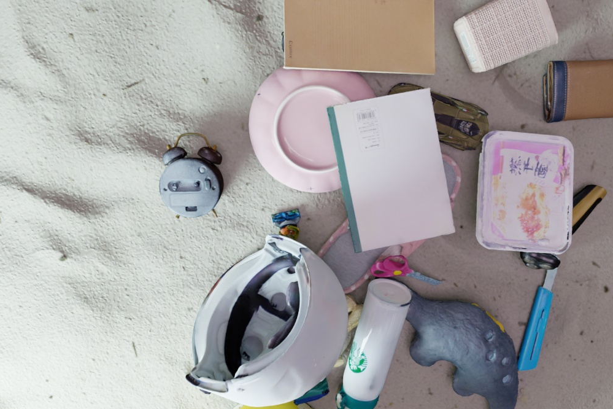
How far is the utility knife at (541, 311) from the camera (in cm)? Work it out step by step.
Opposite edges: (536, 252), (532, 369)
Actual span parallel to the image plane ≈ 19.0 cm
Span in pixels = √((536 - 532)² + (369 - 252)²) = 117 px
Focal length ≈ 560 px
Depth = focal length × actual span / span in pixels = 560 × 19.0 / 117 = 90.9 cm
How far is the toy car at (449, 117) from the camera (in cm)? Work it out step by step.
Opposite edges: (387, 93), (488, 126)
Actual span parallel to the image plane ≈ 15.5 cm
Span in pixels = √((488 - 387)² + (126 - 93)²) = 106 px
Depth = focal length × actual span / span in pixels = 560 × 15.5 / 106 = 81.9 cm
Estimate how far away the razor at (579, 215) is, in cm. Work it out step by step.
Opposite edges: (604, 188), (529, 267)
Actual span parallel to the image plane ≈ 16.9 cm
Span in pixels = √((604 - 529)² + (267 - 188)²) = 109 px
Depth = focal length × actual span / span in pixels = 560 × 16.9 / 109 = 86.8 cm
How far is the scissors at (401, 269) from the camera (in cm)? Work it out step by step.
Opposite edges: (370, 271), (440, 281)
Actual span parallel to the image plane ≈ 10.7 cm
Span in pixels = √((440 - 370)² + (281 - 271)²) = 71 px
Depth = focal length × actual span / span in pixels = 560 × 10.7 / 71 = 84.4 cm
